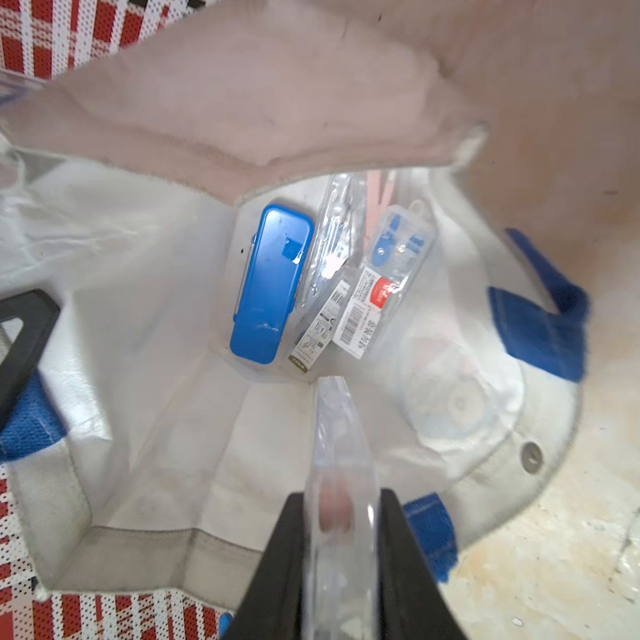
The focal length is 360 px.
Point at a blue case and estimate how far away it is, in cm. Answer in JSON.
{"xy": [283, 238], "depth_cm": 32.6}
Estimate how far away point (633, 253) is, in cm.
19.4
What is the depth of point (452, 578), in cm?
28.4
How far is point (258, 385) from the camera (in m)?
0.334
